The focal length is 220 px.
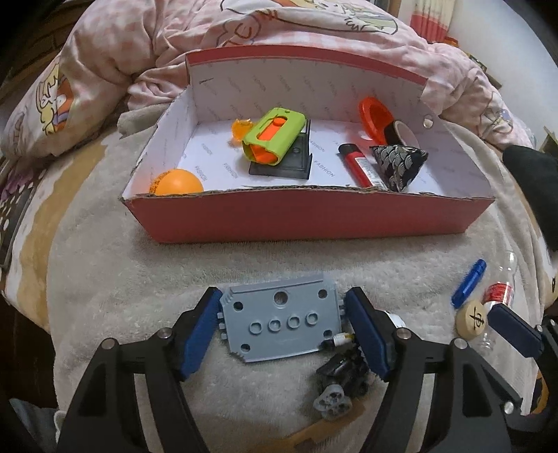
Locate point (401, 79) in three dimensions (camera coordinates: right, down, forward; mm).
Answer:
(135, -176, 170)

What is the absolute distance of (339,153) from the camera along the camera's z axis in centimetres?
19.1

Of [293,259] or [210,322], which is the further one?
[293,259]

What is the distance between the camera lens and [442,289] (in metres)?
0.12

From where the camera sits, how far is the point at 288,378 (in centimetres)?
9.7

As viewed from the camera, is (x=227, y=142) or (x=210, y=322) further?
(x=227, y=142)

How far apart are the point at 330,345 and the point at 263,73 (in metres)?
0.24

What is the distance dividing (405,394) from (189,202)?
4.73 inches

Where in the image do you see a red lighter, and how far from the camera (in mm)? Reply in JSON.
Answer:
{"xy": [357, 166], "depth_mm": 168}

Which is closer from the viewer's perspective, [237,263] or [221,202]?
[221,202]

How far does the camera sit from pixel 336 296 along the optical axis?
0.356 ft

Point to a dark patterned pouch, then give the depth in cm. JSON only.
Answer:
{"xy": [399, 164], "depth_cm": 15.4}

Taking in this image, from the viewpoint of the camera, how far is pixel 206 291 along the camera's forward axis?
10.5 cm

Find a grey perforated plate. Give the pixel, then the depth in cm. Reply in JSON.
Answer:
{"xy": [283, 322], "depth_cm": 10.3}

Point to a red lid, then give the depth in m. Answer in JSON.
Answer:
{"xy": [375, 117], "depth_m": 0.195}

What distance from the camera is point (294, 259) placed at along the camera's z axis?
13.3cm

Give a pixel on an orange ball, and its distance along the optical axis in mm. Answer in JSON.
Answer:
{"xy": [178, 183], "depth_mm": 113}

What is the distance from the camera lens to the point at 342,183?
0.554ft

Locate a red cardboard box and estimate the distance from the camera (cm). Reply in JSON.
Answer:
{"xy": [307, 220], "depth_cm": 12.0}

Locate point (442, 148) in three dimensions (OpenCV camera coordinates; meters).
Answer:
(0.178, -0.095, 0.176)

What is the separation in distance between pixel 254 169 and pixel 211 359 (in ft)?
0.46

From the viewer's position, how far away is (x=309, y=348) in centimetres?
10.1

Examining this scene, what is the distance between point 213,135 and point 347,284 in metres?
0.19
